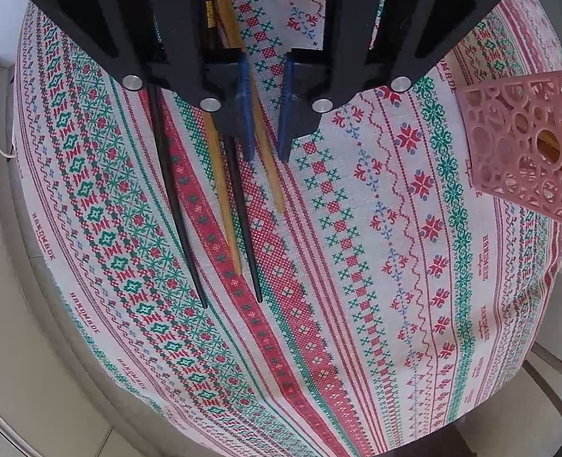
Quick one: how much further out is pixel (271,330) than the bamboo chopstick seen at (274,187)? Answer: about 0.9 in
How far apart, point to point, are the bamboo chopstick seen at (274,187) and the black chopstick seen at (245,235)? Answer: about 1.0 in
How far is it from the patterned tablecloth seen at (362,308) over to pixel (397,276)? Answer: about 1.0 in
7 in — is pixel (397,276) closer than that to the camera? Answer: yes
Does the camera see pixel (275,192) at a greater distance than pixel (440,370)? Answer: no
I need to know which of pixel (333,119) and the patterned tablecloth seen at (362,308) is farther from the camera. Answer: the patterned tablecloth seen at (362,308)
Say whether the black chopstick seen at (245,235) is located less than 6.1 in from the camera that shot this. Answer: yes
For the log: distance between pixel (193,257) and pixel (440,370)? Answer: about 7.5 in
